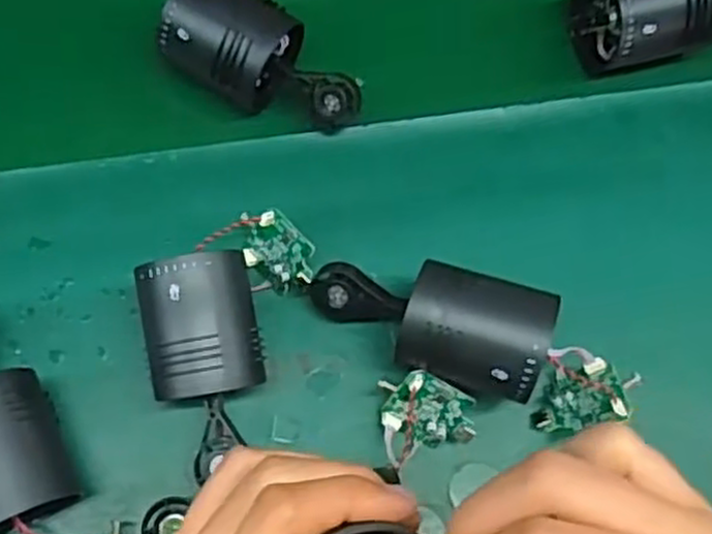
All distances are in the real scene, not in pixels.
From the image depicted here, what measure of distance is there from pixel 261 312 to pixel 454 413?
0.11 meters

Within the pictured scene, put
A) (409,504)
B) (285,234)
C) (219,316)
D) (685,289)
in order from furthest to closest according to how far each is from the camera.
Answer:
(685,289) > (285,234) > (219,316) > (409,504)

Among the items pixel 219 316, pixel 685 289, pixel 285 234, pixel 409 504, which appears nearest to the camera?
pixel 409 504

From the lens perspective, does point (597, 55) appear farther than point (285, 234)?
Yes

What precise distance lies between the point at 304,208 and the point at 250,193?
0.03 m

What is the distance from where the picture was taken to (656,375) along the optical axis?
17.66 inches

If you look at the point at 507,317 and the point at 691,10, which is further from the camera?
the point at 691,10

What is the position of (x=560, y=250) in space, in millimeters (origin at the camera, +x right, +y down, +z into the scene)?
(113, -8, 472)

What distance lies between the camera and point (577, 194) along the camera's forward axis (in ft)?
1.56

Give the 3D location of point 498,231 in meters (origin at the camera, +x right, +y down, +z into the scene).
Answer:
(0.079, -0.019, 0.472)

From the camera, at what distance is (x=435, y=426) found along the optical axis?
40.0cm

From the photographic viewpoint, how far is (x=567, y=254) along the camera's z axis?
0.47 m

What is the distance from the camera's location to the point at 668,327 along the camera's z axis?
456mm

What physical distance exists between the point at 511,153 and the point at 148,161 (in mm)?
209

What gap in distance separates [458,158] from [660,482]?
0.989 ft

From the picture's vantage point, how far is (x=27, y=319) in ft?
1.31

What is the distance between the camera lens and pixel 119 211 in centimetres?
42.6

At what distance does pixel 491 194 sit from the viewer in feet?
1.56

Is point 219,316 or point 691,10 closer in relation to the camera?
point 219,316

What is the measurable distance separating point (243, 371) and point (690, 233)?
26.4 cm

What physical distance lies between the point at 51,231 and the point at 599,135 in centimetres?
31.5

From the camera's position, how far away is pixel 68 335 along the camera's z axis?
399mm

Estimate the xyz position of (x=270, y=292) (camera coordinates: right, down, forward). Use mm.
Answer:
(-48, 14, 422)
